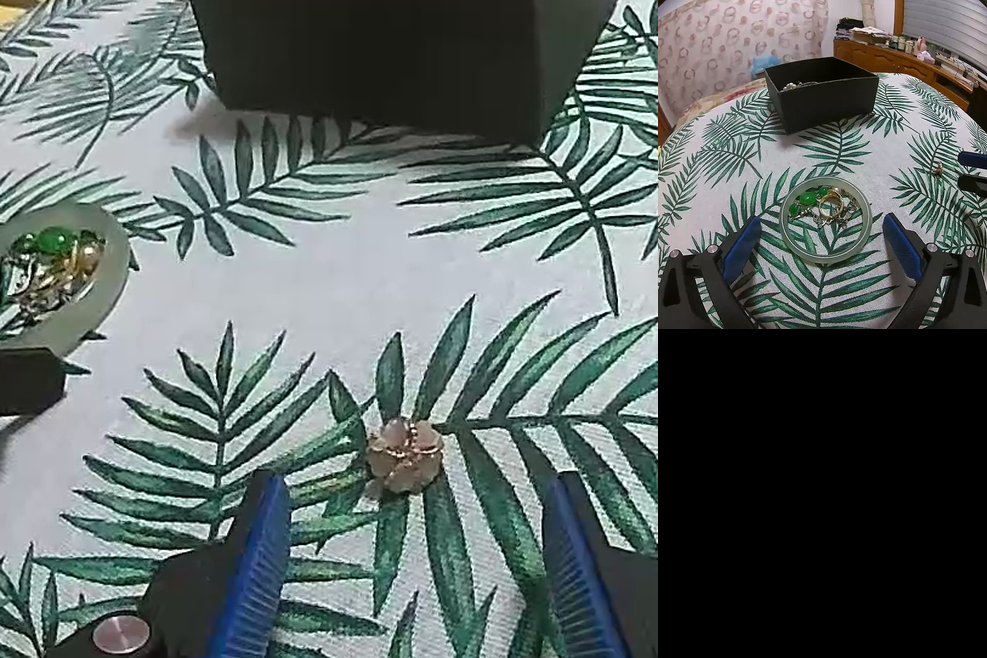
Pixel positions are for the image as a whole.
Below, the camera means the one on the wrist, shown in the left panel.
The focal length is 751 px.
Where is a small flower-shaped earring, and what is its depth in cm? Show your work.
Pixel: (405, 453)
Edge pixels: (365, 457), (442, 454)
Span in pixels = sqrt((442 - 365)**2 + (457 - 454)**2) = 77 px
Actual span ~ 1.5 cm
Distance from the camera = focal length * actual span / span in pixels = 751 * 1.5 / 77 = 14.6 cm
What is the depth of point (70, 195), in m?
0.249
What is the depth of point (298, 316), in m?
0.189
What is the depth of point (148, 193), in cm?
24.1
